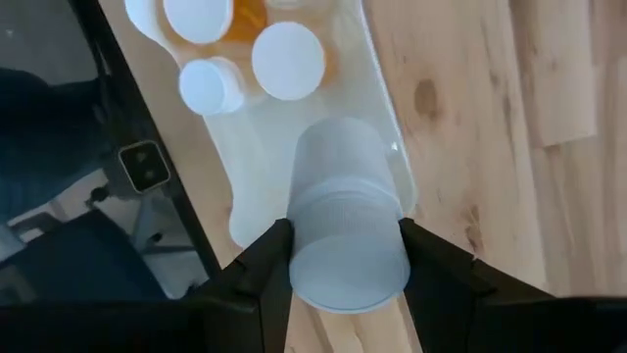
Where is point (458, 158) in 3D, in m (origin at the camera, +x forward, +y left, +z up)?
(0.258, -0.114, 0.016)

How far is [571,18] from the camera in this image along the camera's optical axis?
0.687 ft

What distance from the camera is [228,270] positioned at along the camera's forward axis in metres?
0.069

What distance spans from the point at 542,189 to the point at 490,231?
0.053m

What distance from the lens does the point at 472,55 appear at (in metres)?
0.230

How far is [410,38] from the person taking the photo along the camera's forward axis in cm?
23.6

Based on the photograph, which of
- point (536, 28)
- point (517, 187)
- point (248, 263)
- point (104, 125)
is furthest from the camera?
point (104, 125)

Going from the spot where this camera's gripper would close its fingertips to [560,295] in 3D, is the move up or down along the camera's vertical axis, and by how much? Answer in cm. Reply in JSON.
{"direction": "down", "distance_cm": 8.6}

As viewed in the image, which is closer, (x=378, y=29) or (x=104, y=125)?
(x=378, y=29)

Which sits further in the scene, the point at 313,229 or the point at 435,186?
the point at 435,186

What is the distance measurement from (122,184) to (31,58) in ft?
0.580

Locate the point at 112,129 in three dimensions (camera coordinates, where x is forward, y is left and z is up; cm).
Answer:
(28.3, 18.6, 4.3)

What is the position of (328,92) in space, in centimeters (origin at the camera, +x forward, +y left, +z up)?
(26.3, -0.9, 7.1)

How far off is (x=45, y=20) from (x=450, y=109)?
0.380 metres

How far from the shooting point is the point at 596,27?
0.683ft

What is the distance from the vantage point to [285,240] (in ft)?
0.288

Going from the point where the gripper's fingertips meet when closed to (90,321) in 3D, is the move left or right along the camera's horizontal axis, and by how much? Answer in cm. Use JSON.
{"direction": "left", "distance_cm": 3.6}

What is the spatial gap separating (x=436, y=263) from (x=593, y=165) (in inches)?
9.58

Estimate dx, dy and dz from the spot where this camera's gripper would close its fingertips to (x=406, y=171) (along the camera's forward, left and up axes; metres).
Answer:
(0.162, -0.065, 0.024)

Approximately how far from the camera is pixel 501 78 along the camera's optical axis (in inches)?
9.10

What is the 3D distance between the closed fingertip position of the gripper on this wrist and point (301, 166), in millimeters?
33

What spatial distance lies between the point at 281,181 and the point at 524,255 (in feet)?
0.738

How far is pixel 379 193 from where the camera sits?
0.339 feet

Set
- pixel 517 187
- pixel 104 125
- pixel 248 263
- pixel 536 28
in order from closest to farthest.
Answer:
1. pixel 248 263
2. pixel 536 28
3. pixel 517 187
4. pixel 104 125

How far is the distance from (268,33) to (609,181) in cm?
27.0

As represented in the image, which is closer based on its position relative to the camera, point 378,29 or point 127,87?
point 378,29

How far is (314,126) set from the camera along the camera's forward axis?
14.6cm
